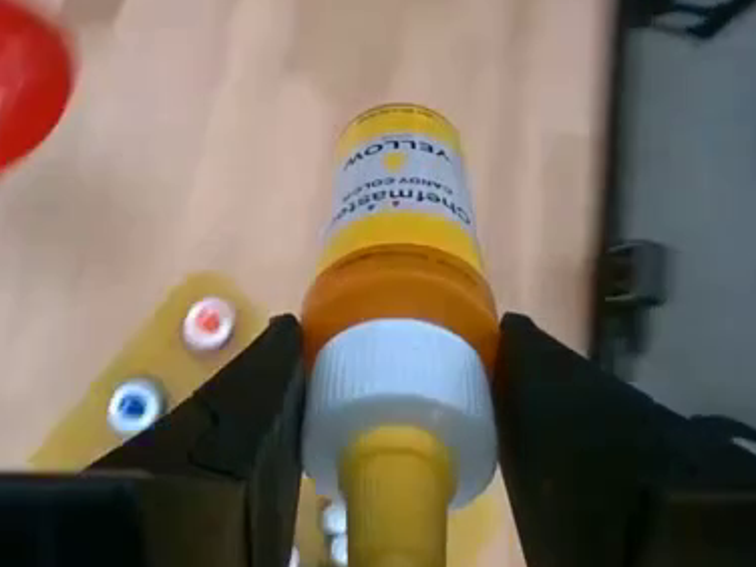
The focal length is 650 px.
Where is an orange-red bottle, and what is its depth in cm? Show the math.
Pixel: (399, 306)
Endpoints: (304, 347), (495, 347)
Size in the image = 495 − 304 = 191 px
Physical size ≈ 2.8 cm
Distance from the camera = focal length × physical size ÷ size in the image = 650 × 2.8 ÷ 191 = 9.5 cm
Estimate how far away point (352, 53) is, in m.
0.571
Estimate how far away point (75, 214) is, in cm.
49.2
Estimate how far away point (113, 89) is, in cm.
52.5
